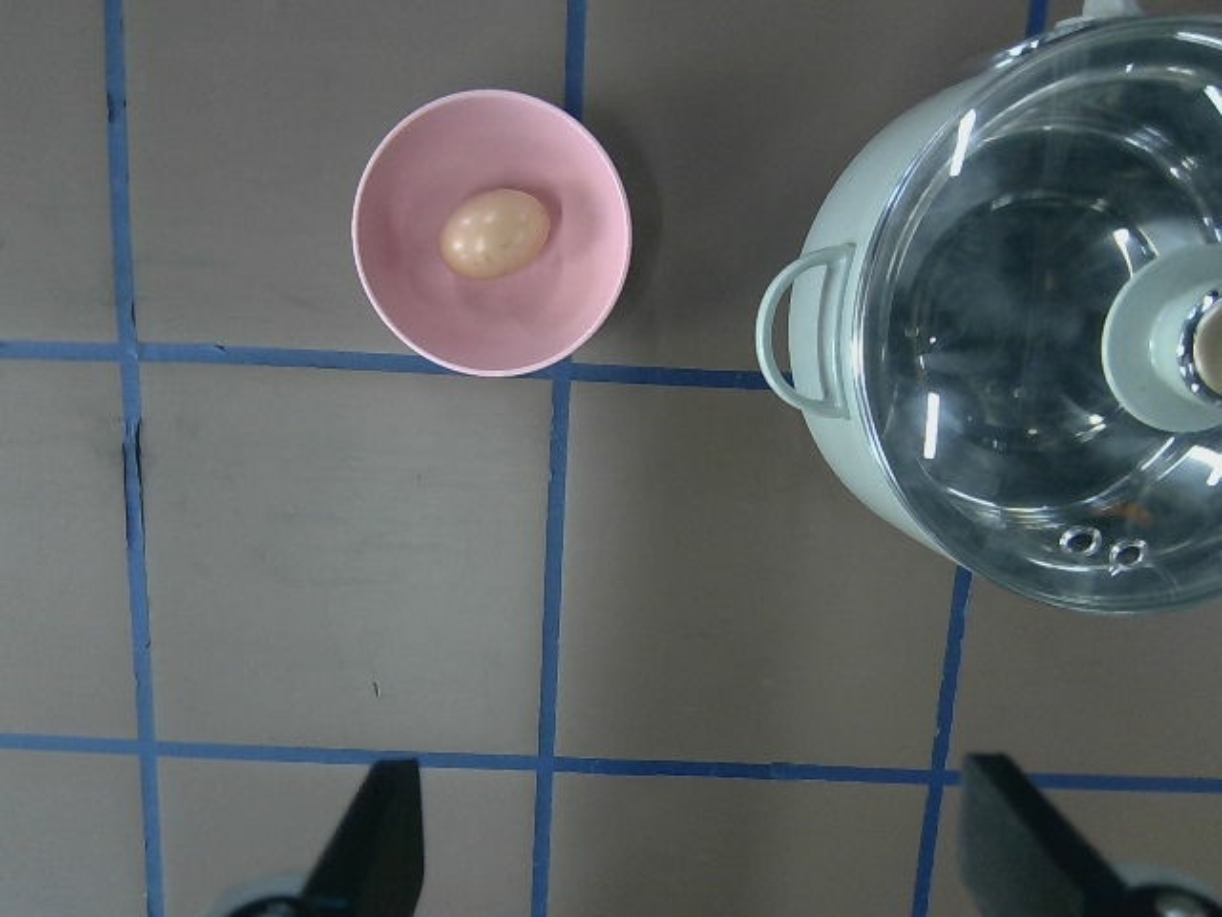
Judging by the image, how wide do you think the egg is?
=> 0.054 m
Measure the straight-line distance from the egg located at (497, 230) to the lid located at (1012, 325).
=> 0.259 m
